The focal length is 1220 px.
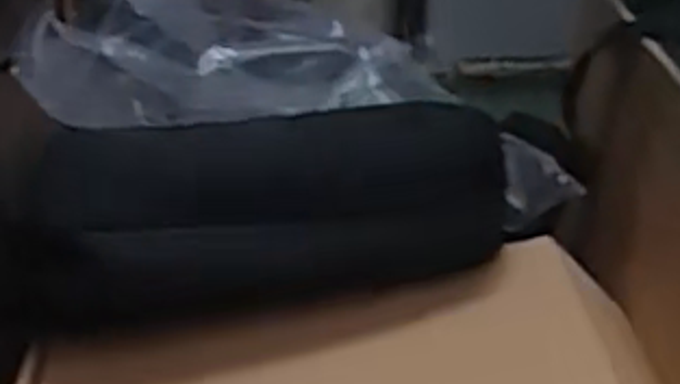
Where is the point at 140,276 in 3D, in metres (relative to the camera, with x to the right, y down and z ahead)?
(-0.112, 0.048, 0.700)

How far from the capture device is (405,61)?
0.85m

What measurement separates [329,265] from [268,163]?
0.07 metres

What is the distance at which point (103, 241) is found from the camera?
2.245ft

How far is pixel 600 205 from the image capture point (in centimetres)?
85.8

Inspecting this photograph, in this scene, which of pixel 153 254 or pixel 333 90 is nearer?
pixel 153 254

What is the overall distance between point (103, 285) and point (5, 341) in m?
0.06

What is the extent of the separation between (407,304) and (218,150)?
0.473 ft

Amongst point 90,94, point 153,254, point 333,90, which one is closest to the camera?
point 153,254

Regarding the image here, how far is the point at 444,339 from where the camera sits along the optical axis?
0.72 m

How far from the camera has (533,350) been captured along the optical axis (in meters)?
0.73

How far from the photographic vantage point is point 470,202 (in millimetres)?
747

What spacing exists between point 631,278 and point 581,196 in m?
0.11

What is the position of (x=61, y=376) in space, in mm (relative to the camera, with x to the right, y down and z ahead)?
(-152, 101, 687)

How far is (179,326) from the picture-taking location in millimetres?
721

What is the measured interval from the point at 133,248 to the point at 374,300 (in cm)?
14.5

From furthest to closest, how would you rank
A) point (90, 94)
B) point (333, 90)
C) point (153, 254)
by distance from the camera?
point (90, 94) → point (333, 90) → point (153, 254)

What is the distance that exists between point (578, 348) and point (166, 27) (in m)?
0.35

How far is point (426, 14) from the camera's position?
2.70 m

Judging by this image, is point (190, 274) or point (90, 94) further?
point (90, 94)

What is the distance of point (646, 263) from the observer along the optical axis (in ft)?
2.99

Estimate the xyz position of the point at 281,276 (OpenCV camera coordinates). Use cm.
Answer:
(-3.3, 4.9, 70.7)

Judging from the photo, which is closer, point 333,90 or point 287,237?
point 287,237
